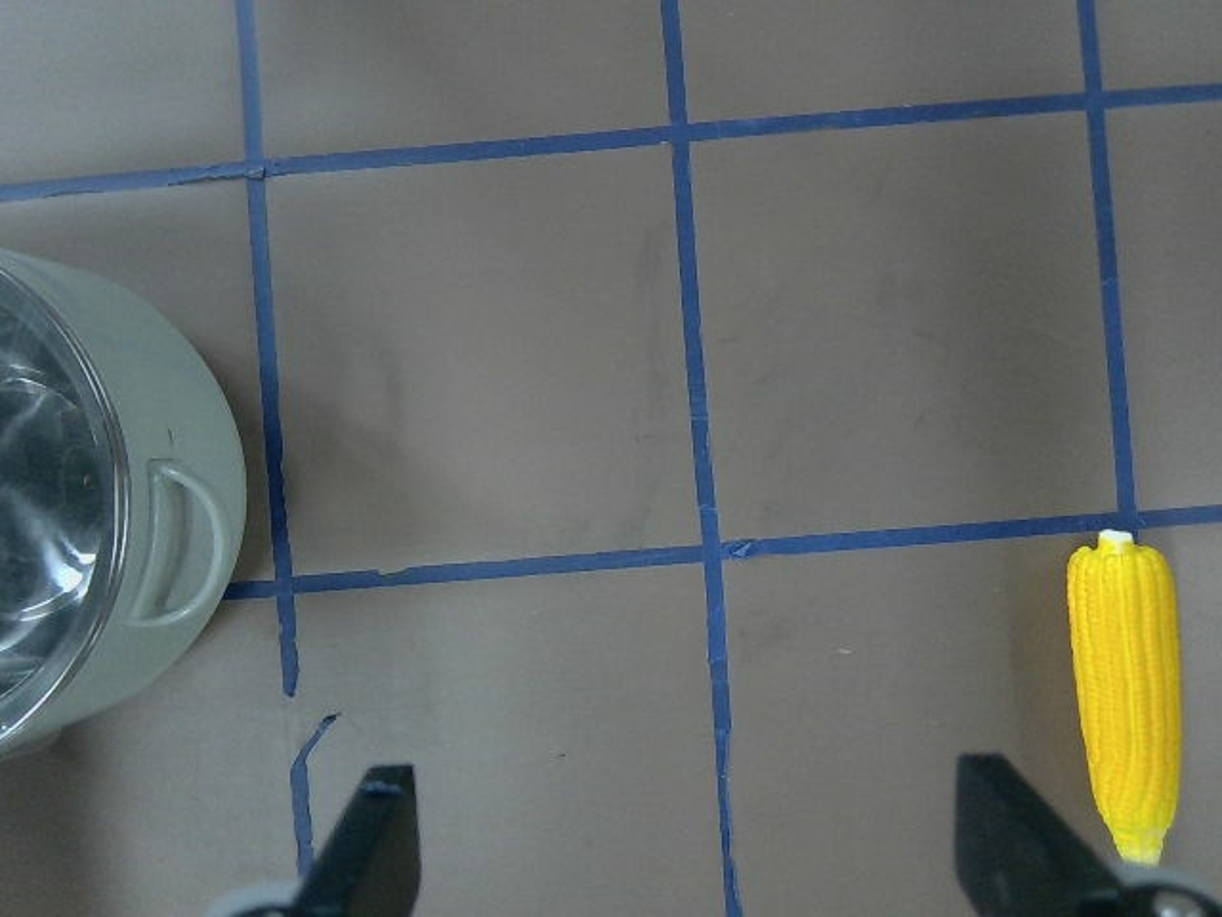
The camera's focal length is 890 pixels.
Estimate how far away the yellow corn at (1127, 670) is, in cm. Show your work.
Real size ≈ 18.0 cm
Opposite edges: (1117, 532), (1141, 862)
Size in the image = sqrt((1141 - 1117)^2 + (862 - 532)^2) = 331 px
Distance = focal length * real size / size in the image = 890 * 18.0 / 331 = 48.4 cm
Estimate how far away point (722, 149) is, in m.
0.50
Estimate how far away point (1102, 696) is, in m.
0.47
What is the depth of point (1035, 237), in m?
0.50
